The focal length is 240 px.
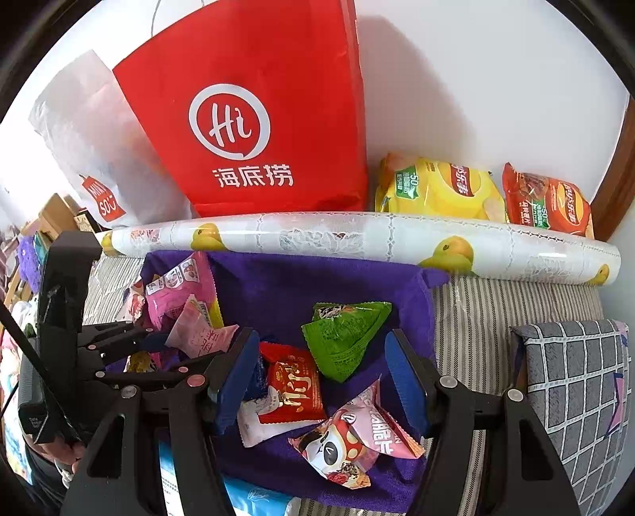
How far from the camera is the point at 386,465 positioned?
13.1 cm

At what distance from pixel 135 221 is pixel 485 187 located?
47.8 centimetres

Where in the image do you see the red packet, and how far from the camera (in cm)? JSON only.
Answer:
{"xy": [294, 389], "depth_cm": 16.0}

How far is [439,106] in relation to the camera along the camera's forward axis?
0.229 metres

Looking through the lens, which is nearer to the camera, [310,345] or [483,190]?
[310,345]

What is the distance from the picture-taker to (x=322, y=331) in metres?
0.162

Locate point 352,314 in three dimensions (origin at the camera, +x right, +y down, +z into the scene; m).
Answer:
(0.023, 0.034, 0.182)

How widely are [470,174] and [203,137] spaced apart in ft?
1.000

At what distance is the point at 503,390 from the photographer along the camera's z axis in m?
0.164

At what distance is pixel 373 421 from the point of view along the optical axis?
133 mm

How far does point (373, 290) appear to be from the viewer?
0.221 metres

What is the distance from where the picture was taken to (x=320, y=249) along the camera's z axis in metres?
0.223

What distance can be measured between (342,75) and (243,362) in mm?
188

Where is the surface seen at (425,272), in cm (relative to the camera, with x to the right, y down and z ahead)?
(8.9, 0.2, 19.9)

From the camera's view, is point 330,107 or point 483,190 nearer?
point 330,107

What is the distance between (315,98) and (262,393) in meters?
0.233

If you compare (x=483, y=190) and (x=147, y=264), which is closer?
(x=483, y=190)

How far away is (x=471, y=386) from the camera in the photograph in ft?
0.573
